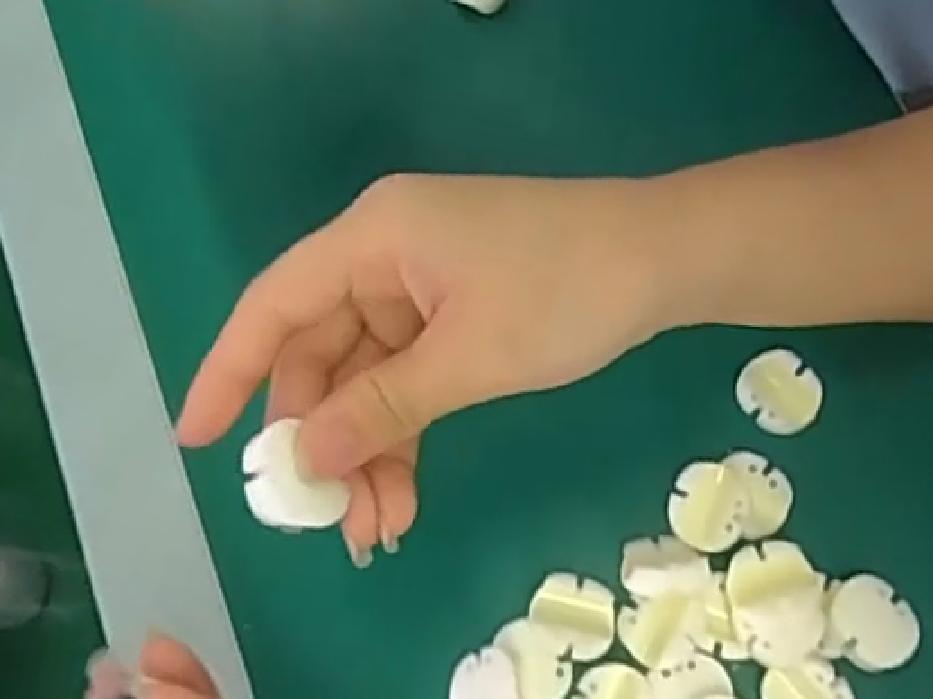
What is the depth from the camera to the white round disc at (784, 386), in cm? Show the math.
Opposite edges: (749, 361), (810, 424)
Physical span across the line of sight: about 3.0 cm
Apparent span = sqrt((810 - 749)^2 + (424 - 361)^2) = 88 px
Focal length: about 1050 px
Depth = focal length * physical span / apparent span = 1050 * 3.0 / 88 = 35.8 cm
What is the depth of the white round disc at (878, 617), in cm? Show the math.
Opposite edges: (871, 574), (871, 672)
Physical span across the line of sight: about 3.0 cm
Apparent span = 672 - 574 = 98 px
Depth = focal length * physical span / apparent span = 1050 * 3.0 / 98 = 32.1 cm
